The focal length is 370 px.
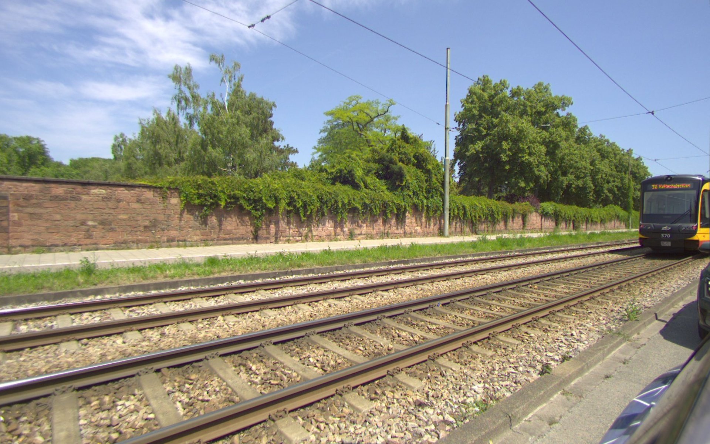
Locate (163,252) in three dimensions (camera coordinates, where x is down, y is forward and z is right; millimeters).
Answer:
(1050, 11358, -5789)

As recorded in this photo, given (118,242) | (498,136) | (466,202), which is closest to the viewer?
(118,242)

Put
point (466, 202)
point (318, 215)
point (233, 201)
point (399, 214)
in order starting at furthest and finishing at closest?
point (466, 202) > point (399, 214) > point (318, 215) > point (233, 201)

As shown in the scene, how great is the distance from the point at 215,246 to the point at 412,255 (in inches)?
284

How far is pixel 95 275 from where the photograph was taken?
7.00 m

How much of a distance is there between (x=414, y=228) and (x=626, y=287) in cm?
1372

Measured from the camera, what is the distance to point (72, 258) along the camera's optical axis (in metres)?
9.80

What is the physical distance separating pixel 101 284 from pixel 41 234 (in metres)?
5.84

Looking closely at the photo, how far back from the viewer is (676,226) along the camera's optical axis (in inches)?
603

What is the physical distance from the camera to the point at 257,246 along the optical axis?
45.4 feet

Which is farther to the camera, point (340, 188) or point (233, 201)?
point (340, 188)

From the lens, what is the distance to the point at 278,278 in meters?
8.71

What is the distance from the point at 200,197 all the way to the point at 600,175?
53850 mm

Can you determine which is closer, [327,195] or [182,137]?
[327,195]

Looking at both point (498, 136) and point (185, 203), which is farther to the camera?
point (498, 136)

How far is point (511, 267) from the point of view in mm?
11386

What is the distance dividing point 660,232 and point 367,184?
523 inches

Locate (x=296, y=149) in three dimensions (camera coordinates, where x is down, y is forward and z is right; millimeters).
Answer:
(-9840, 54938, -8128)

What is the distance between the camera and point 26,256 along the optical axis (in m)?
9.91

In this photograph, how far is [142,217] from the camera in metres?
12.3

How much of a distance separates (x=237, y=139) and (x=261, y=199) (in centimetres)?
1570

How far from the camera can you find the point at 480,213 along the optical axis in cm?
2675

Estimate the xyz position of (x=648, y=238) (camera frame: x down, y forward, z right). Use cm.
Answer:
(91, 1658, 1346)
